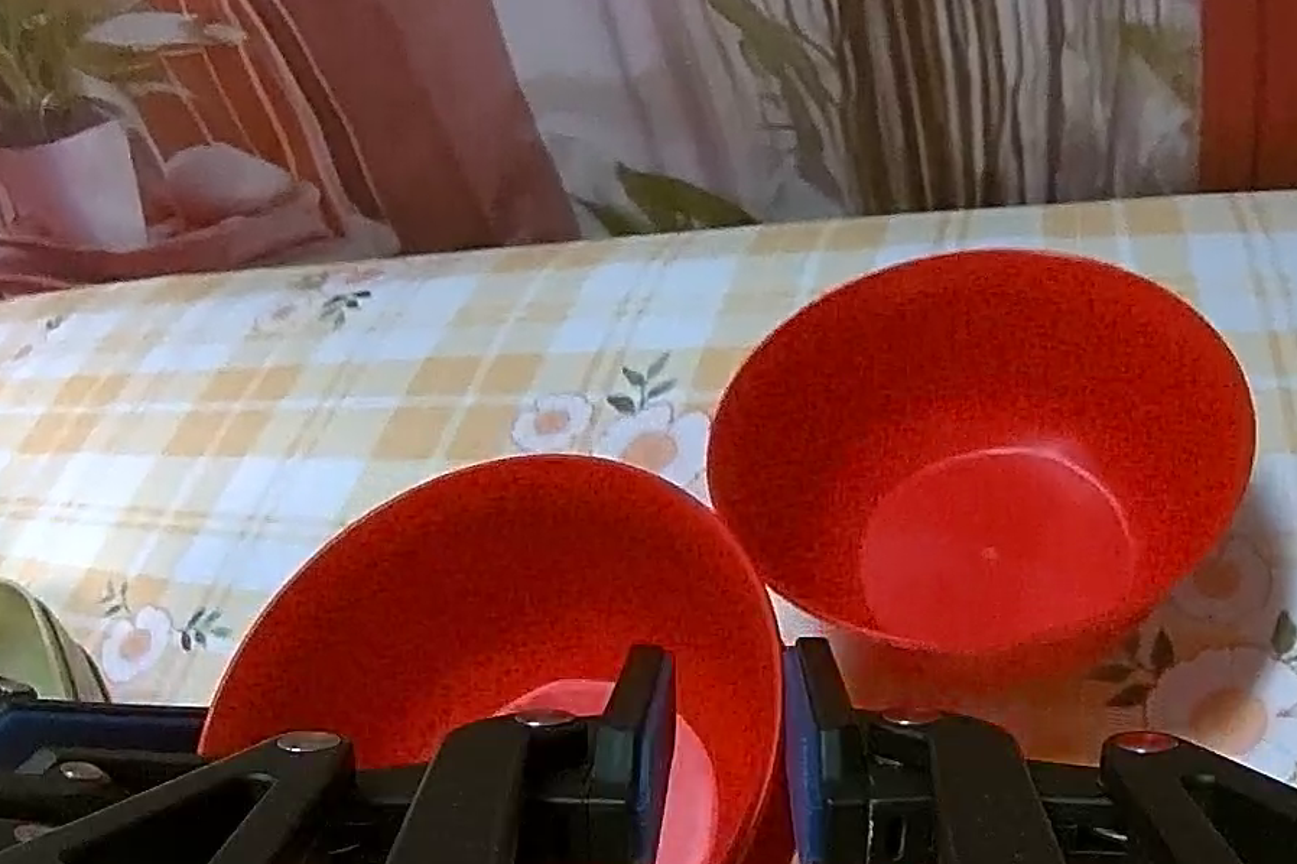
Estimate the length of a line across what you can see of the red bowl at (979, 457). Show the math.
Real size ≈ 11.4 cm
Edges: (816, 617), (1151, 282)
Size in the image = √((1151 − 816)² + (617 − 282)²) = 474 px
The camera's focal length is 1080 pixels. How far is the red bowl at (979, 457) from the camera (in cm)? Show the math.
Distance from the camera = focal length × real size ÷ size in the image = 1080 × 11.4 ÷ 474 = 26.0 cm
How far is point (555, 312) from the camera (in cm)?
39.1
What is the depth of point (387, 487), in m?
0.342
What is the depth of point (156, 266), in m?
0.612
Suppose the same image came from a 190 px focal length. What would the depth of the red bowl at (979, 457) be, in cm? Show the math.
Distance from the camera = focal length × real size ÷ size in the image = 190 × 11.4 ÷ 474 = 4.6 cm
